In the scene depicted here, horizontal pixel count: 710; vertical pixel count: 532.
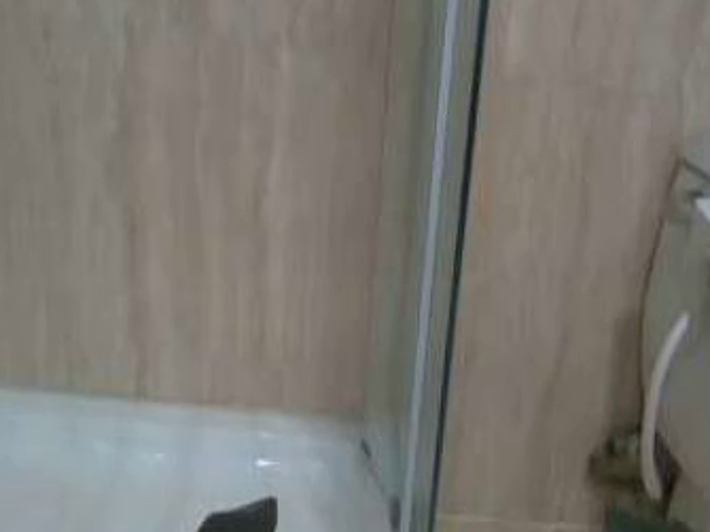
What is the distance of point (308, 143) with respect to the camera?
1.07 meters

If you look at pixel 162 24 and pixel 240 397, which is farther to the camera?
pixel 240 397

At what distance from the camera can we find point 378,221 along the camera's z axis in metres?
1.10

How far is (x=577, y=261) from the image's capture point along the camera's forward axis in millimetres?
1119

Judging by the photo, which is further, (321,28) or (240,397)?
(240,397)

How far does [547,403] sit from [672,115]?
0.41 meters

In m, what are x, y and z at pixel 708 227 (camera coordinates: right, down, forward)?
(0.450, -0.037, 0.842)

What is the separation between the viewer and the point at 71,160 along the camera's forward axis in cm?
108.3

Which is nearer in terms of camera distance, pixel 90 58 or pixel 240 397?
pixel 90 58

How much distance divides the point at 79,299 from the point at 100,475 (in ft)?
0.69

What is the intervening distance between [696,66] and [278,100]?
65.5 cm

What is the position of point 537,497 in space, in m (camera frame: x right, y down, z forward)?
(0.330, 0.310, 1.206)

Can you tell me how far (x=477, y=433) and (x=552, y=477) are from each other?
0.496 ft

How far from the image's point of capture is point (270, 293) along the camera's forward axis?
1.12 metres

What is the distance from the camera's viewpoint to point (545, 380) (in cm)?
116.0

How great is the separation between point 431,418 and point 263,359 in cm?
46.0

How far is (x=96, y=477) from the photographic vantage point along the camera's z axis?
106.6 centimetres

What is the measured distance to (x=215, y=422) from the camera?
3.766 feet

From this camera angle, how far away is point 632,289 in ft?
3.69

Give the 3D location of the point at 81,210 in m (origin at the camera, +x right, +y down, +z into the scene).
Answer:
(-0.414, -0.063, 1.099)

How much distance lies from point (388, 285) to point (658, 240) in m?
0.45
